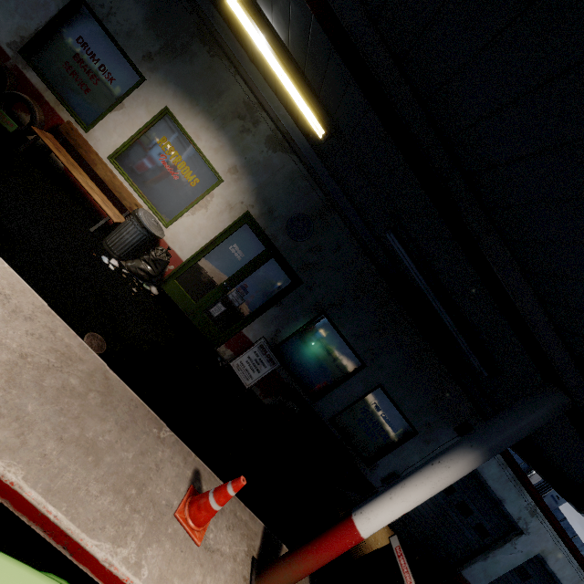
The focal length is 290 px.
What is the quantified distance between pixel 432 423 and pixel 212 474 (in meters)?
5.77

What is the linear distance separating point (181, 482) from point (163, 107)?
6.36 meters

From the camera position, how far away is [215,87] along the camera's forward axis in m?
5.66

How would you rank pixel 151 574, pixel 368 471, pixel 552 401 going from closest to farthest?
pixel 151 574
pixel 552 401
pixel 368 471

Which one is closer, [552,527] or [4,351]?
[4,351]

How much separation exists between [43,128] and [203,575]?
7.47 m

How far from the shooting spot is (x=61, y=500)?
2.29 metres

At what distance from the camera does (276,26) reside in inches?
142

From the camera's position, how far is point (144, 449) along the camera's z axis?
3215 mm

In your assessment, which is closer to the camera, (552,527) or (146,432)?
(146,432)

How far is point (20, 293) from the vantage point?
3.15 meters

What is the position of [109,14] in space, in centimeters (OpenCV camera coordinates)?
(-335, -511, 537)

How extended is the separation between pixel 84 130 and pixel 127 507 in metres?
6.48

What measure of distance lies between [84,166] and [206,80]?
2971 millimetres

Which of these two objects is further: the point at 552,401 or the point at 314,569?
the point at 314,569

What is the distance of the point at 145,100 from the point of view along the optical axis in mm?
5664

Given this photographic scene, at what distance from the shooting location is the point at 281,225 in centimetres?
621

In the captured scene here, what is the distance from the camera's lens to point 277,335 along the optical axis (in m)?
6.69

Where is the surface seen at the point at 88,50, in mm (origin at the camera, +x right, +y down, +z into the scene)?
(-3835, -4559, 5516)

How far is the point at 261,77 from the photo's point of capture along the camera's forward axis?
547 centimetres

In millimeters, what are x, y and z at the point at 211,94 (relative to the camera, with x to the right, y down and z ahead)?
(-1571, -3843, 5680)

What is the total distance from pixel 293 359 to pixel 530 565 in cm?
1119

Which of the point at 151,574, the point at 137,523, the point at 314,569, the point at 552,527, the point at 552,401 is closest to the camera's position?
the point at 151,574
